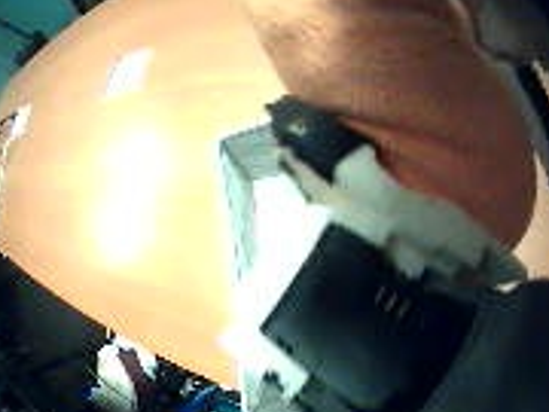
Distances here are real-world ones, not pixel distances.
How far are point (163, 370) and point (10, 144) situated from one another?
4.933ft

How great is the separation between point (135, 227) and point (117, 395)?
1.019 metres

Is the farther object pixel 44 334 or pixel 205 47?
pixel 44 334

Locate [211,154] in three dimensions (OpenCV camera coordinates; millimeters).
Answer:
(-119, -106, 450)

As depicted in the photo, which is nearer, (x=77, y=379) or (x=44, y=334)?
(x=77, y=379)

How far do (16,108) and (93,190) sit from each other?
4.043 feet

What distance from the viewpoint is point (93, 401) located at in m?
0.671

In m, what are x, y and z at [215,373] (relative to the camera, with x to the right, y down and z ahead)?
(-0.093, 0.310, 0.344)

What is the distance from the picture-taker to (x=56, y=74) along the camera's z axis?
28.21 inches

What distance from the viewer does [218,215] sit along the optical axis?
0.418 metres

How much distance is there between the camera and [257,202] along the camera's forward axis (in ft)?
1.321

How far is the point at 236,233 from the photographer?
246 mm

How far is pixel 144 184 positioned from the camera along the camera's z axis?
0.460 metres

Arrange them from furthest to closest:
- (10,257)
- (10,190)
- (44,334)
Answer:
(44,334) > (10,190) > (10,257)

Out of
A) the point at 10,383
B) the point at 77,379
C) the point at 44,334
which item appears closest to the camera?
the point at 10,383

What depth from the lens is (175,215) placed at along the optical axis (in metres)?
0.431

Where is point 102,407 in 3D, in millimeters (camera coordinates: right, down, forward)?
(-835, 1048, 659)

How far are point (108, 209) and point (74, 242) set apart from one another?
0.163 meters

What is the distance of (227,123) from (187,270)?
304mm

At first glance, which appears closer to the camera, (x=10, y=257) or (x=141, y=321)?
(x=141, y=321)

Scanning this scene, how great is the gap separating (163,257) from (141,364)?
883 mm

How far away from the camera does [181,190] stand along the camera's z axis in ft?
1.449

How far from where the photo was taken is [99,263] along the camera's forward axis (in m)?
0.434
